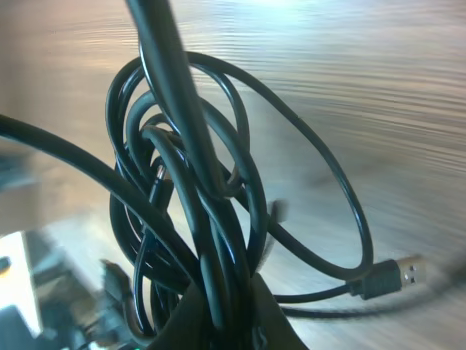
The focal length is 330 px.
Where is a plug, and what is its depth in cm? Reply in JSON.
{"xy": [395, 274], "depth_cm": 18.4}
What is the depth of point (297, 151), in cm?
21.8
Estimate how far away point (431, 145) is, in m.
0.161
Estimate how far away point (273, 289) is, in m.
0.264
